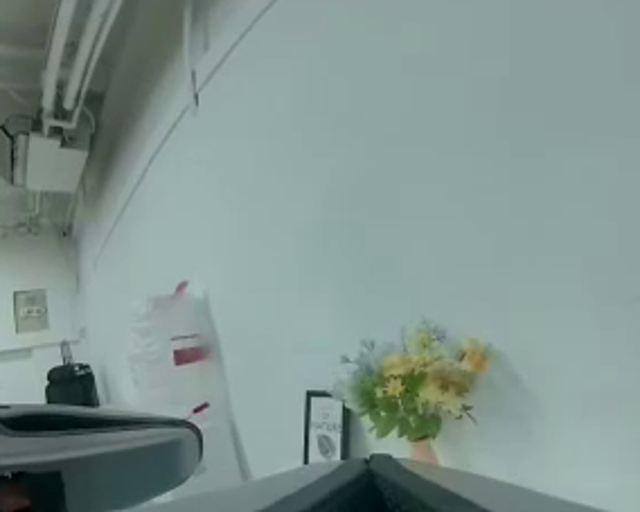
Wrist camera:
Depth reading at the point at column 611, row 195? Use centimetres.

39.6

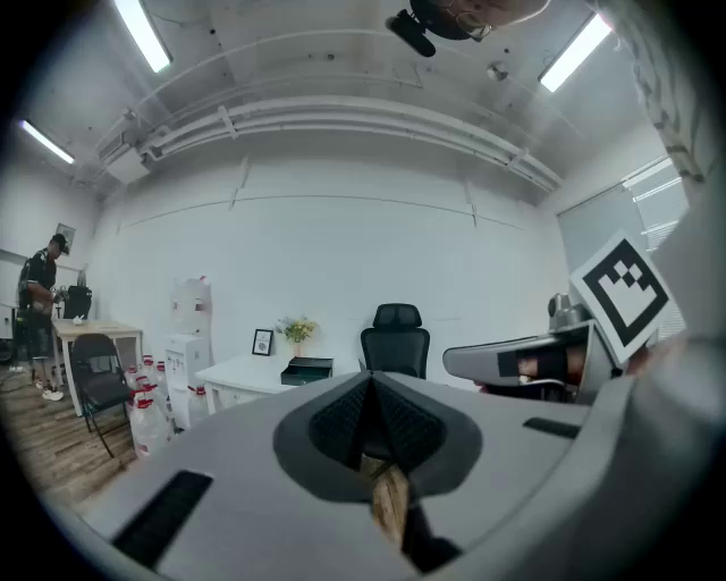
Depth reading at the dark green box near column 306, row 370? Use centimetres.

87.2

